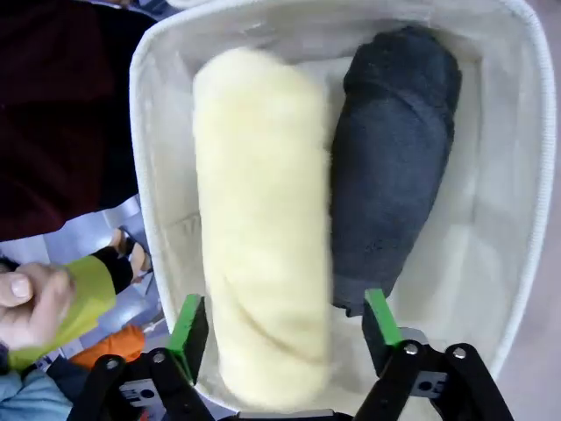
**Question:** Can you measure the dark grey towel seen at 394,166 to the pale yellow towel seen at 264,237?
A. 21.4 centimeters B. 9.0 centimeters C. 13.9 centimeters
**Answer:** B.

**Question:** How far into the scene is the spot at 470,149, counting from the camera?
A. 21.8 centimeters B. 33.2 centimeters
**Answer:** A.

**Question:** I want to know how far the pale yellow towel seen at 264,237 is from the camera.
A. 26.1 centimeters B. 45.3 centimeters C. 15.0 centimeters
**Answer:** C.

**Question:** Which is nearer to the camera, would you say: the spot at 198,217 or the dark grey towel seen at 394,166?
A. the dark grey towel seen at 394,166 B. the spot at 198,217
**Answer:** A.

**Question:** How far off is the spot at 449,33 from whoever took this picture?
A. 10.7 centimeters B. 21.1 centimeters C. 15.0 centimeters D. 7.6 centimeters
**Answer:** C.

**Question:** How far back is the spot at 182,154 relative to the spot at 187,329, as seen by the camera?
A. 6.0 centimeters B. 9.5 centimeters
**Answer:** B.

**Question:** Could you tell me how far apart the spot at 449,33 and the spot at 266,343 really are?
A. 40.4 centimeters B. 20.6 centimeters C. 79.1 centimeters
**Answer:** B.

